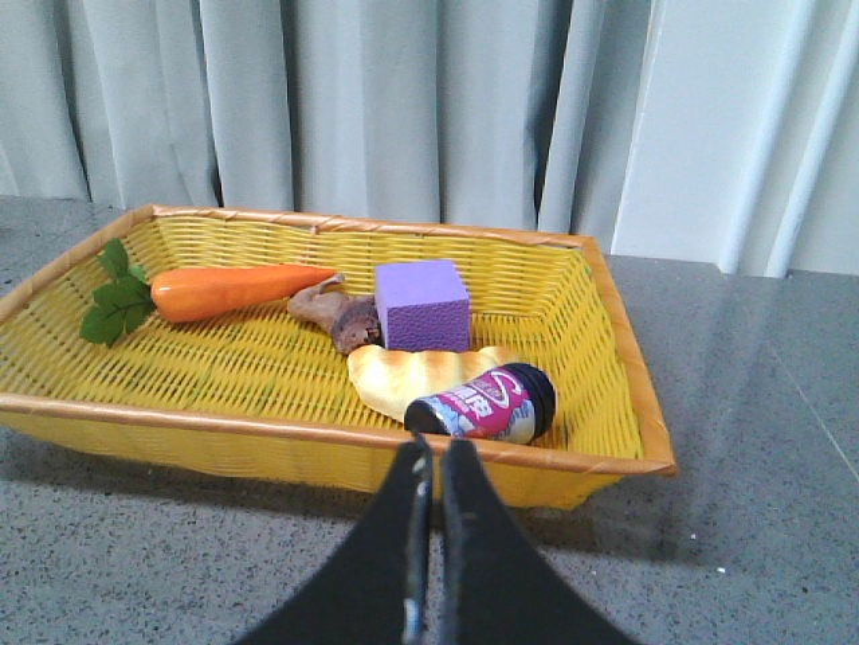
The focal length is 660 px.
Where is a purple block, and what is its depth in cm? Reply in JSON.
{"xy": [422, 296], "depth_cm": 45.6}
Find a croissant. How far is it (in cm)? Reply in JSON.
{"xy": [389, 376], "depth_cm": 41.6}
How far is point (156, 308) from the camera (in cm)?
50.9
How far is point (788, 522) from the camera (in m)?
0.382
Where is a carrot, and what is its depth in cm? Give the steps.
Pixel: (185, 294)
Opposite edges: (152, 298), (319, 281)
Size in pixels = sqrt((319 - 152)^2 + (298 - 281)^2) = 168 px
Real size ≈ 12.5 cm
Depth = focal length * real size / size in pixels = 660 * 12.5 / 168 = 49.1 cm
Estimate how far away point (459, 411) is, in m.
0.356
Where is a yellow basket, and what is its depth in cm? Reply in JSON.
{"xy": [243, 393], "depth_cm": 44.5}
